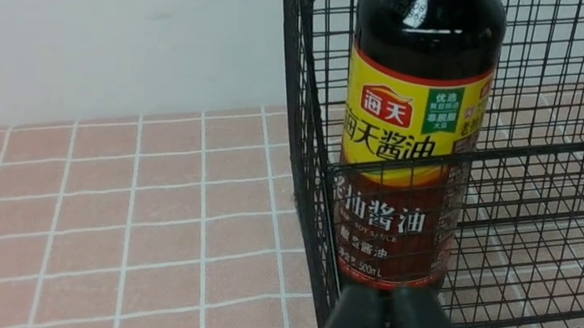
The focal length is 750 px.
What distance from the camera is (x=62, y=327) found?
45.4 centimetres

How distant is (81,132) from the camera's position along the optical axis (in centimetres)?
61.2

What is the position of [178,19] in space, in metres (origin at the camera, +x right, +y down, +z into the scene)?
(-0.084, -0.108, 0.576)

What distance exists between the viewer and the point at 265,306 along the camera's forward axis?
0.459 metres

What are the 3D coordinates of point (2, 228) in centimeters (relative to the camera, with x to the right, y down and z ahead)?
(-19.0, 4.2, 52.5)

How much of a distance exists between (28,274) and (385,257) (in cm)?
24.6

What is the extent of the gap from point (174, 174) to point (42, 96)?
128 millimetres

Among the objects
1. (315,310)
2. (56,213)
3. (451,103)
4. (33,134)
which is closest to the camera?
(451,103)

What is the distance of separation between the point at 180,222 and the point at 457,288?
195 mm

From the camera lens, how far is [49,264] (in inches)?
19.53

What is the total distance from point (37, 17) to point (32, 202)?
0.133 metres

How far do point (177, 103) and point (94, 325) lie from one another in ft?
0.730

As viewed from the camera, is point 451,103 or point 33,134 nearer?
point 451,103

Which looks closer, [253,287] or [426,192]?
[426,192]

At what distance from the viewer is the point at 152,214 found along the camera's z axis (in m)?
0.532

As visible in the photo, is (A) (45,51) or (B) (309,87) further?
(A) (45,51)

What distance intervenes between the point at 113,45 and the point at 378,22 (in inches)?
13.17

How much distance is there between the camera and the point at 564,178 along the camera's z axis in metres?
0.544

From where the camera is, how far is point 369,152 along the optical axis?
0.332 metres

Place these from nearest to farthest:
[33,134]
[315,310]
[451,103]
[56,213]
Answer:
[451,103] → [315,310] → [56,213] → [33,134]

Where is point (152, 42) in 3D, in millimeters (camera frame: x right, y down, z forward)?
(-105, -93, 586)

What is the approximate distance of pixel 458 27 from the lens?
11.20 inches

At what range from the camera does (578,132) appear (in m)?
0.597
